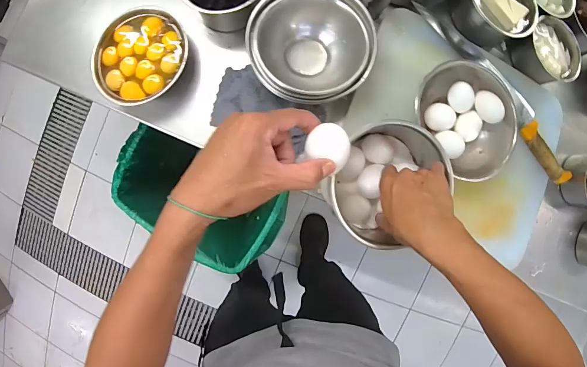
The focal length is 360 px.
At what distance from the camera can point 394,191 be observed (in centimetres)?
40.1

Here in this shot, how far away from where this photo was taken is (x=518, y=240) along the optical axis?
0.559 m

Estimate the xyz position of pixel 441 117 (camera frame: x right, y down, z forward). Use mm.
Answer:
(220, -99, 503)

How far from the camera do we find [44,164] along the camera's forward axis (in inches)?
54.97

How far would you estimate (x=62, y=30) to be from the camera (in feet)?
1.761

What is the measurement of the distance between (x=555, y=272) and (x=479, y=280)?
0.444 metres

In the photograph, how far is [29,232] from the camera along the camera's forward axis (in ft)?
4.503

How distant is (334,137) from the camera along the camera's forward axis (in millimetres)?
324

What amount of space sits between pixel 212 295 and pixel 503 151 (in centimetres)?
133.9

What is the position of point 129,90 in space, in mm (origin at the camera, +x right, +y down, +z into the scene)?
(-249, -141, 496)

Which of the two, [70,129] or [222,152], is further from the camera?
[70,129]

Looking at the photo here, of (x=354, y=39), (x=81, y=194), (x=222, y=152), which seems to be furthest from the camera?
(x=81, y=194)

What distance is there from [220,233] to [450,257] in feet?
2.222

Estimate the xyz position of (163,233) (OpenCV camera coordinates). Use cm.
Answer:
(-10.5, 4.0, 27.8)

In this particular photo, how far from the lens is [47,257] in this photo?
1.383m

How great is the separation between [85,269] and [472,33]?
5.514 feet

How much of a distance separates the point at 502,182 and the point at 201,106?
0.513 meters

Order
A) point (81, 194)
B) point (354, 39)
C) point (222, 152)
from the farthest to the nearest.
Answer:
point (81, 194), point (354, 39), point (222, 152)

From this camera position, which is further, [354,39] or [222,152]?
[354,39]

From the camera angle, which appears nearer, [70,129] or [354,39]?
[354,39]

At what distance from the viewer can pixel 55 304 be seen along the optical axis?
55.02 inches

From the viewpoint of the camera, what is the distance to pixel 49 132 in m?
1.377

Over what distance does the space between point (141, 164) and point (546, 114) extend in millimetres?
903
